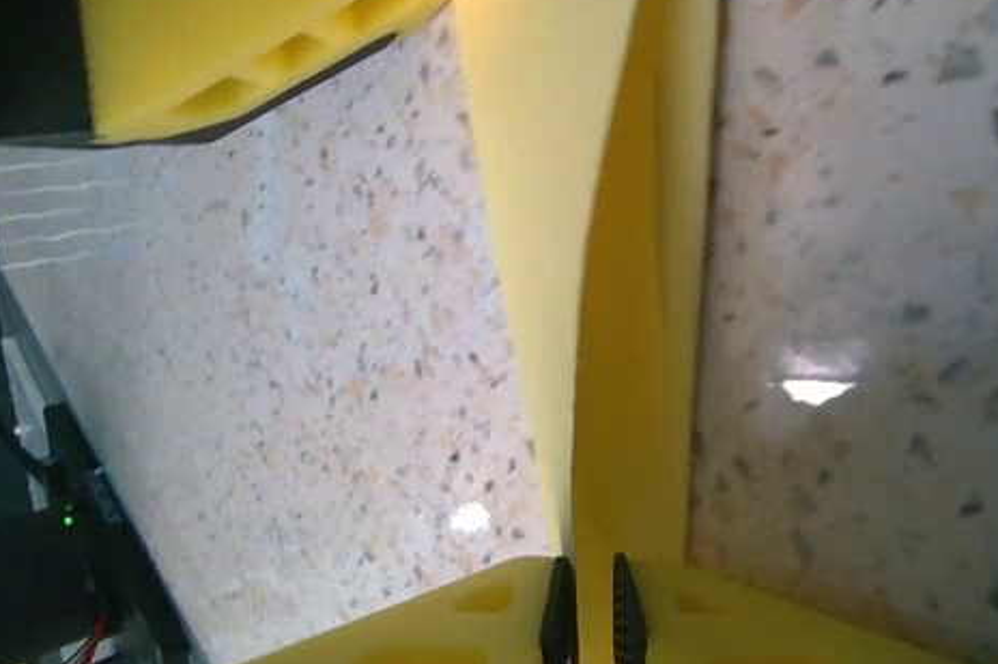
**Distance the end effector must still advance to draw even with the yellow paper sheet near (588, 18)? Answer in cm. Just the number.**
2.2

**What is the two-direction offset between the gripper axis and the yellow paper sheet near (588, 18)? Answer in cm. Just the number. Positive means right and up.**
(-0.1, 5.9)

